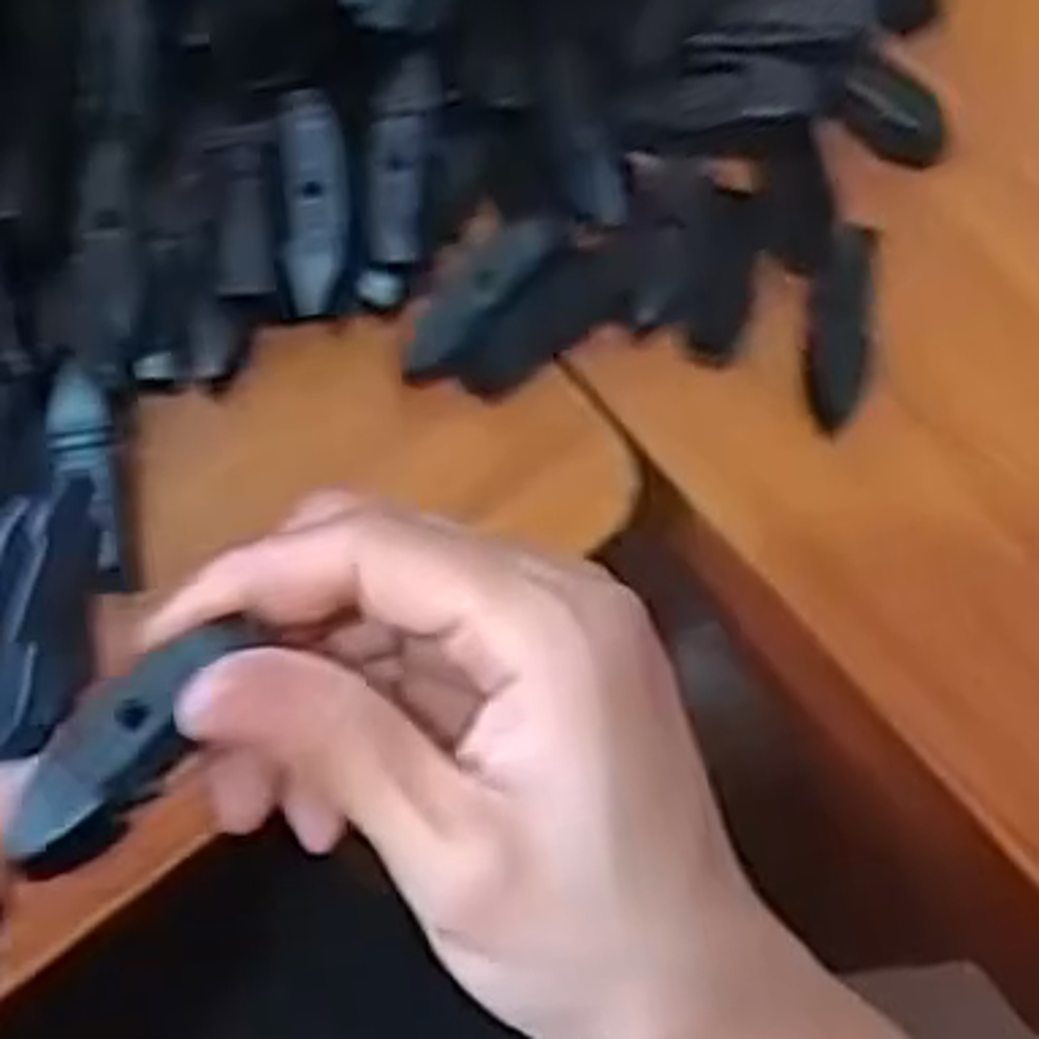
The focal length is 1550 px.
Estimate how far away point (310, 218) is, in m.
0.353
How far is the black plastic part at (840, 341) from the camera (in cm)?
38.6
